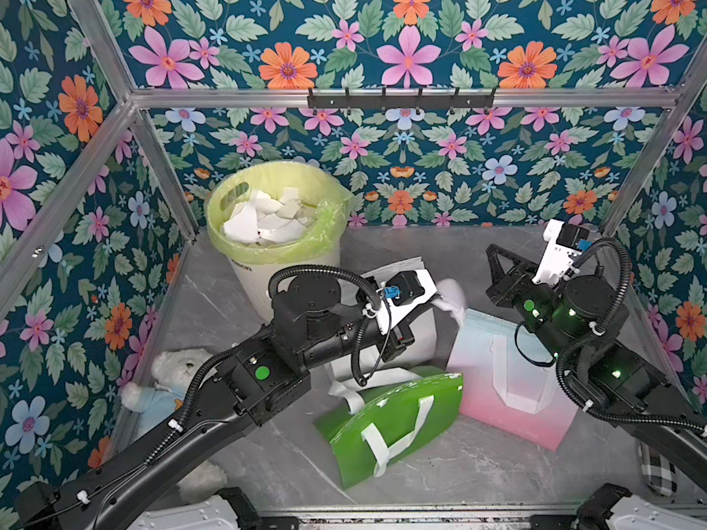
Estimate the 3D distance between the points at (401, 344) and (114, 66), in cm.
83.0
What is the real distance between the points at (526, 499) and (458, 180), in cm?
74.4
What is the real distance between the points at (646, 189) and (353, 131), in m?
0.75
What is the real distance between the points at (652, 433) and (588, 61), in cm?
75.7
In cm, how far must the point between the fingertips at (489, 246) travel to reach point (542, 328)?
16.3
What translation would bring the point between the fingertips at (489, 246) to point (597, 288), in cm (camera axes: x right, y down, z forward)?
8.1, 5.8, -17.5
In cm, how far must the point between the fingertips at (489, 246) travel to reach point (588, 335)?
23.0
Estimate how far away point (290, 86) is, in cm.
94.1
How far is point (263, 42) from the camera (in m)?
0.87
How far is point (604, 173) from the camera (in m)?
1.14
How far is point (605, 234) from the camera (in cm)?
124.7
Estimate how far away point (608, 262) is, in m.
1.18
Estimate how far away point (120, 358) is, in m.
0.97
